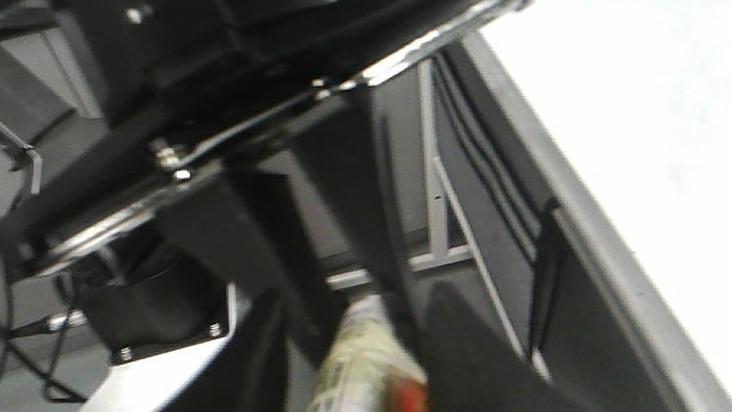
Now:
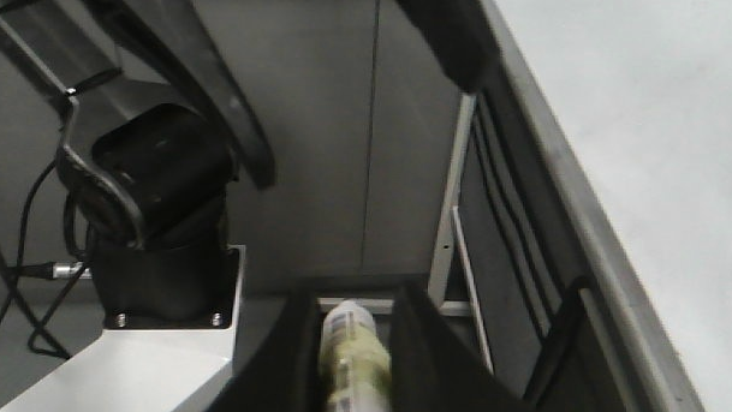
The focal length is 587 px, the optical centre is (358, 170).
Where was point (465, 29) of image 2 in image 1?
moved
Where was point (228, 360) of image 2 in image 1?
hidden
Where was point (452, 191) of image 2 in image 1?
[430, 143]
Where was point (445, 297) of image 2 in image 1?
[447, 246]
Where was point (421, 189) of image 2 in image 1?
[401, 148]
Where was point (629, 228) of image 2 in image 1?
[574, 146]
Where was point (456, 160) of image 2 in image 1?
[426, 113]
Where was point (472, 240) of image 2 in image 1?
[458, 186]
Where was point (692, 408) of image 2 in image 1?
[653, 299]
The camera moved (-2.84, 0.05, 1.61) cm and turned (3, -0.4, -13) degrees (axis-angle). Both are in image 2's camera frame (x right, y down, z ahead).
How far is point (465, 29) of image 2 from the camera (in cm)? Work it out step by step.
Same point in image 1: it moved, so can't triangulate
Estimated depth ≈ 14.6 cm
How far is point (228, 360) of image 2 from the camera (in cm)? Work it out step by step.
Same point in image 1: hidden, so can't triangulate
Estimated depth ≈ 42.2 cm
